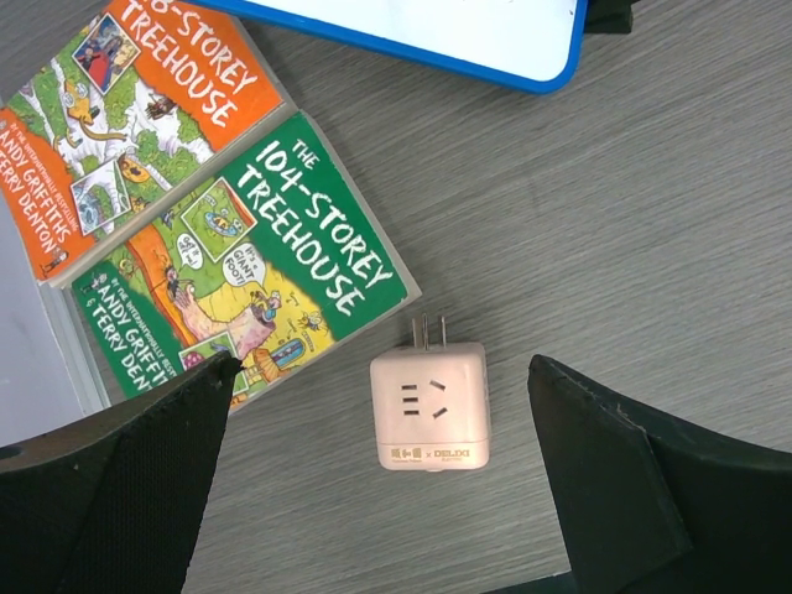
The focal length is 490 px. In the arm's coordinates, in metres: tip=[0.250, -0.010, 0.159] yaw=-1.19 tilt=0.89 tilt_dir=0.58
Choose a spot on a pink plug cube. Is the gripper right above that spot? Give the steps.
Pink plug cube: pixel (432, 406)
Where the gripper would land: (445, 327)
Offset right in the picture ≈ 0.000 m
Offset up in the picture ≈ -0.035 m
Picture right, in the arm's axes = (cos(yaw), sin(yaw)) = (cos(-1.19), sin(-1.19)) = (0.372, -0.928)
Picture up, in the arm's axes = (-sin(yaw), cos(yaw)) = (0.928, 0.372)
Move = offset right × picture right + offset up × picture up = 0.000 × (0.372, -0.928) + (-0.035) × (0.928, 0.372) = (-0.032, -0.013) m
Target = tip + move = (0.250, -0.010) + (-0.032, -0.013) = (0.218, -0.023) m
Distance to move = √((-0.032)² + (-0.013)²) = 0.035 m
Lined up (within 0.02 m)? 0.035 ≥ 0.02, so no
